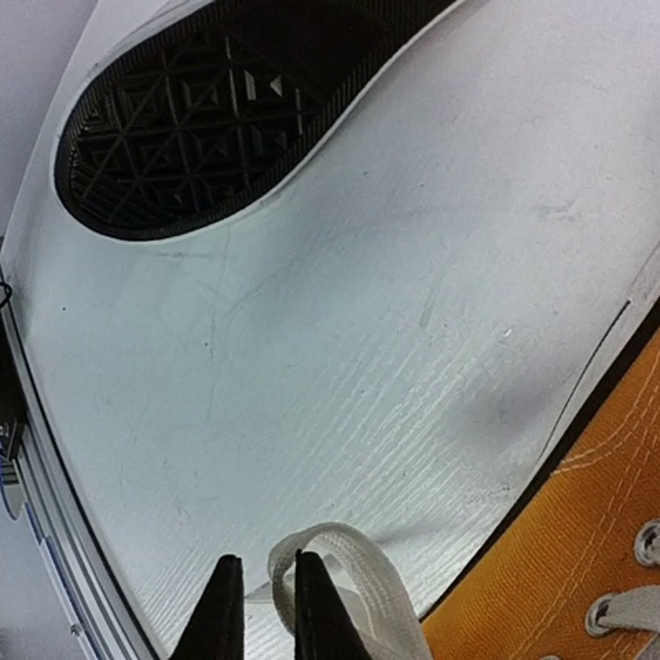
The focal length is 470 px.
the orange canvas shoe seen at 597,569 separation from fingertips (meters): 0.068
